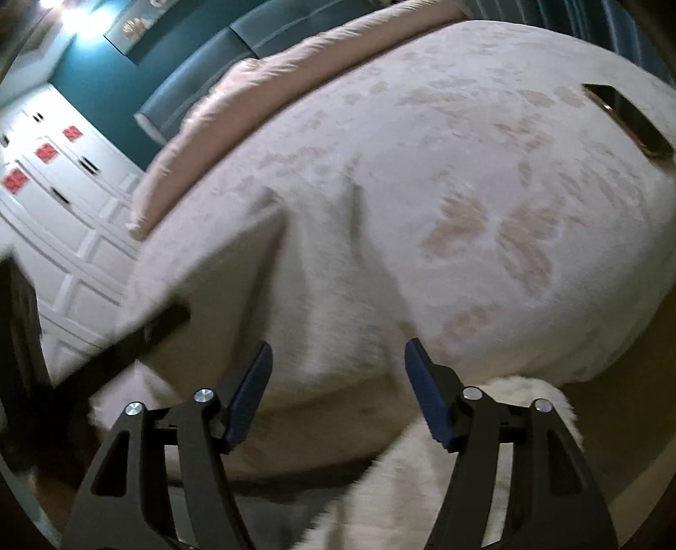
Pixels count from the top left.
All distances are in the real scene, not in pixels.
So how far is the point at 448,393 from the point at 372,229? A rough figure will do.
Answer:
19 cm
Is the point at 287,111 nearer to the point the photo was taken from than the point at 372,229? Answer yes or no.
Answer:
no
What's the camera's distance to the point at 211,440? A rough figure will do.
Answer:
5 cm
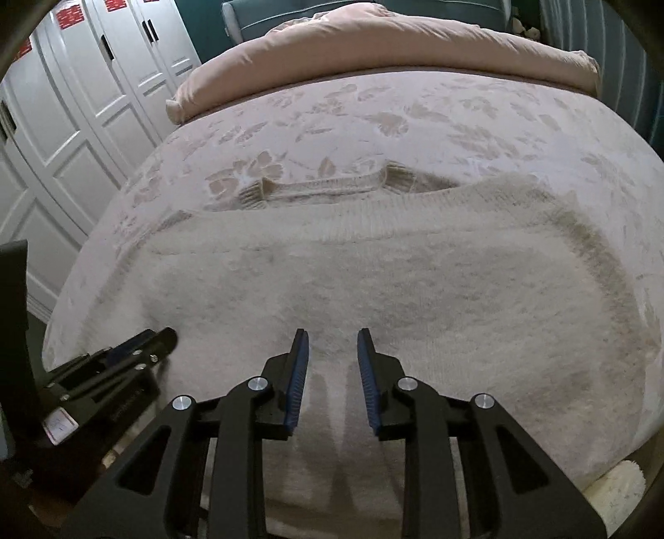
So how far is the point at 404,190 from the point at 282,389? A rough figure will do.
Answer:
21 cm
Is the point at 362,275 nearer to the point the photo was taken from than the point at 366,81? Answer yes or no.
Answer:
yes
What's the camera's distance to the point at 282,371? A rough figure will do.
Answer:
9 cm
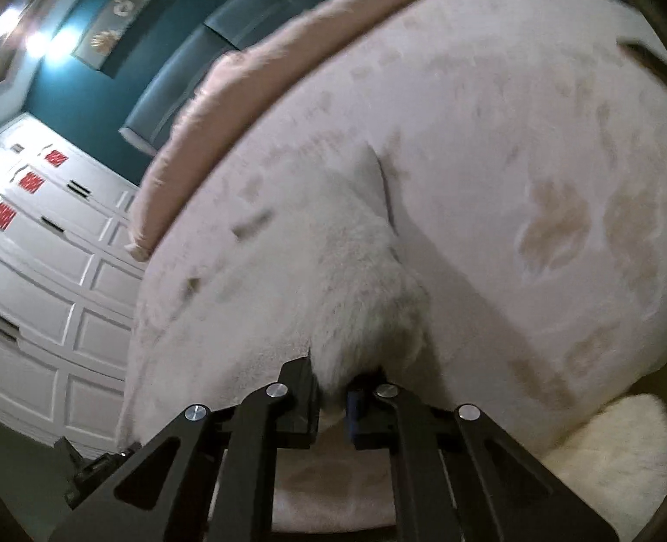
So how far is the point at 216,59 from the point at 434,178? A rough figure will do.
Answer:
180 cm
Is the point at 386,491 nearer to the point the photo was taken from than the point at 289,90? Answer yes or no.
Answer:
yes
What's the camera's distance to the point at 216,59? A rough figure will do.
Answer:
119 cm
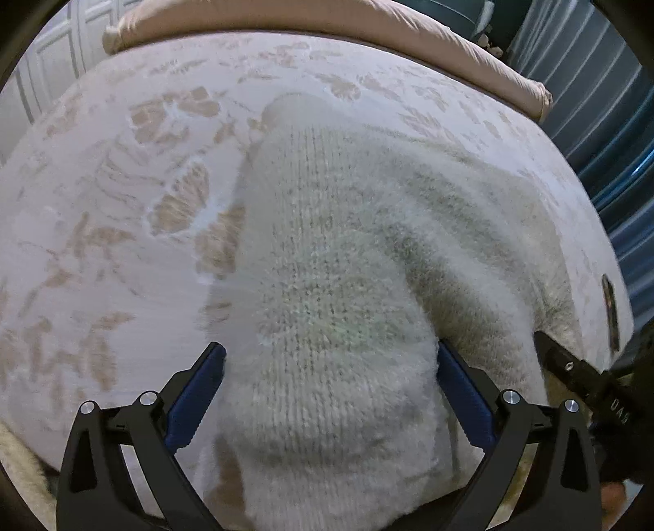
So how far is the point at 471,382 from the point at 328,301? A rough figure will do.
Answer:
6 cm
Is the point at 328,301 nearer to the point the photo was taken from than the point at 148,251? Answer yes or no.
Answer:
yes
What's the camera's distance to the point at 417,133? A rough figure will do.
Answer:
27 cm
